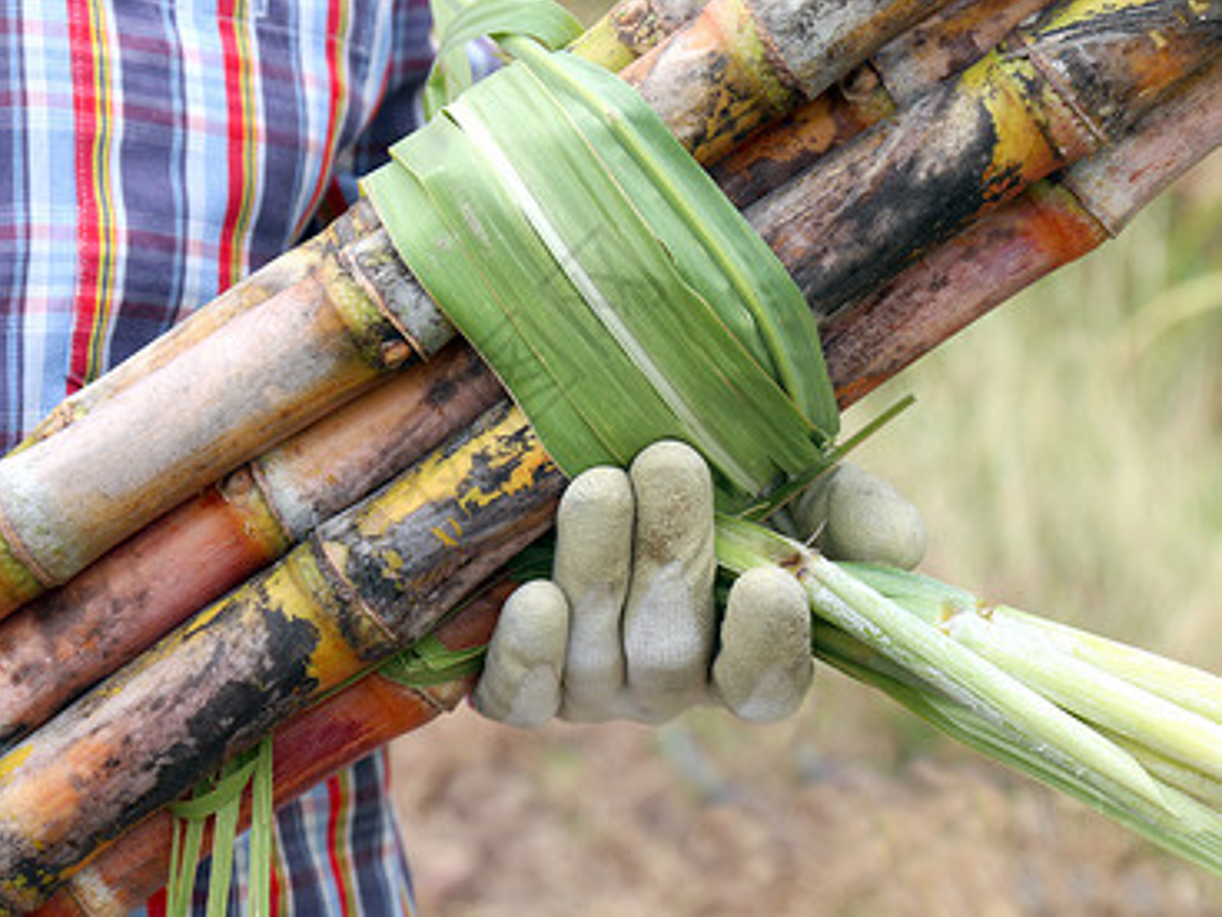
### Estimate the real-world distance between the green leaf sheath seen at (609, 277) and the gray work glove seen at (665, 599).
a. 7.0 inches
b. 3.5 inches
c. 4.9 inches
b. 3.5 inches

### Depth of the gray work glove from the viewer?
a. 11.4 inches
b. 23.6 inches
b. 23.6 inches

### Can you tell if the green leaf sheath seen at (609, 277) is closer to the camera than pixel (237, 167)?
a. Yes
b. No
a. Yes

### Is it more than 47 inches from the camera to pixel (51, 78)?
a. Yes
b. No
b. No

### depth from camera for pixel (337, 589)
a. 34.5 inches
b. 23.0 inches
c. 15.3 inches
b. 23.0 inches

